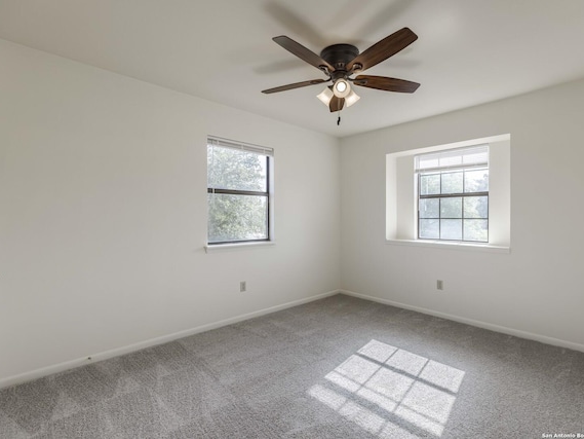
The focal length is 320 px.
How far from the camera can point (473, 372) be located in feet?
7.98

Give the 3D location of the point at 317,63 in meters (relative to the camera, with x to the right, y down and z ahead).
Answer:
(0.17, -1.01, 2.08)

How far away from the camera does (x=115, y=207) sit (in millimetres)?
2788

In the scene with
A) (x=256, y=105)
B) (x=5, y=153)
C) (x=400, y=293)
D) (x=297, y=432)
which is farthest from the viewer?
(x=400, y=293)

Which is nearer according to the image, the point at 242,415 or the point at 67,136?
the point at 242,415

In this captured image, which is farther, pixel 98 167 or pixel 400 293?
pixel 400 293

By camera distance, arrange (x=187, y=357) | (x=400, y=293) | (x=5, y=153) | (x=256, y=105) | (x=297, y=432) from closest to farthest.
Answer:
(x=297, y=432) → (x=5, y=153) → (x=187, y=357) → (x=256, y=105) → (x=400, y=293)

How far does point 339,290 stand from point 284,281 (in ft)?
3.76

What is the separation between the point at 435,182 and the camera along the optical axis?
412 centimetres

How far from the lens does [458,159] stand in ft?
12.8

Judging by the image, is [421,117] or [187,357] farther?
[421,117]

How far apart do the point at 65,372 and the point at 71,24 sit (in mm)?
2479

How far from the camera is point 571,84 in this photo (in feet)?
9.13

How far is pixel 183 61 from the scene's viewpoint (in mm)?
2532

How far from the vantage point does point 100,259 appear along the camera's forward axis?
271 centimetres

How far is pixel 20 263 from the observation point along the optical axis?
7.76 ft

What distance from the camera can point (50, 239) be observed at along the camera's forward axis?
249 centimetres

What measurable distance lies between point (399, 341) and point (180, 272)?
7.37 ft

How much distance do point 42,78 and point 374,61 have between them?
7.93ft

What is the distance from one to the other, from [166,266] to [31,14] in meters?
2.07

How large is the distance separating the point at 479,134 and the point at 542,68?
0.92 m

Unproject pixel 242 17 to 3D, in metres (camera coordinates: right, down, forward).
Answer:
(-0.30, -1.23, 1.97)

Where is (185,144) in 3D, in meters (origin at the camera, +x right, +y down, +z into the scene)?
(-1.06, -0.75, 3.22)
